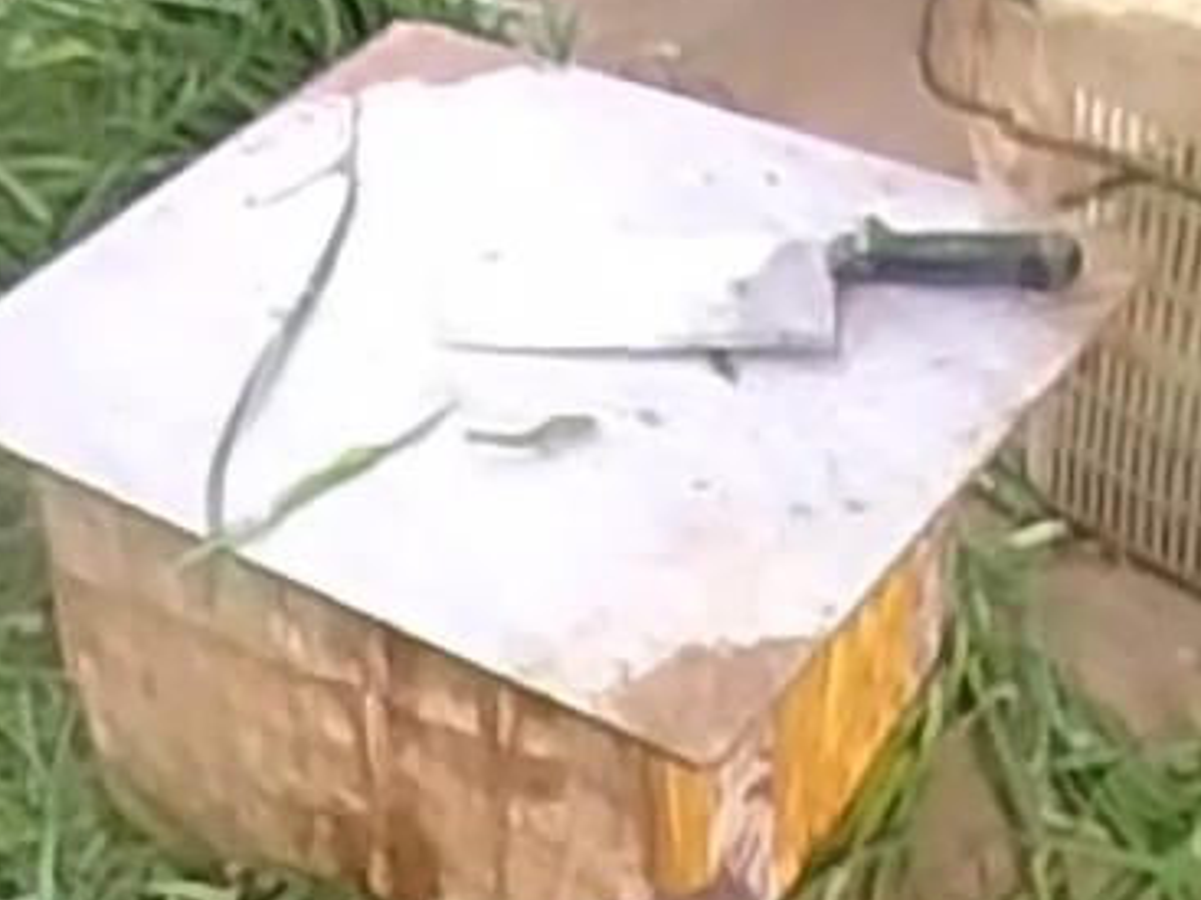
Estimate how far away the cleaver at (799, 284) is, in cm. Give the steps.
Endpoints: (436, 304), (1082, 272)
Real size ≈ 29.4 cm
Apparent size = √((1082 − 436)² + (304 − 272)²) = 647 px
Focal length ≈ 2330 px
Depth = focal length × real size / apparent size = 2330 × 29.4 / 647 = 105.9 cm
